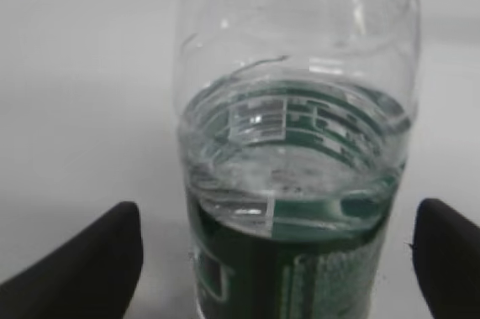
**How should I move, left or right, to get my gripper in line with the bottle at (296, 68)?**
right

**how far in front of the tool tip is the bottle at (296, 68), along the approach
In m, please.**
0.207 m

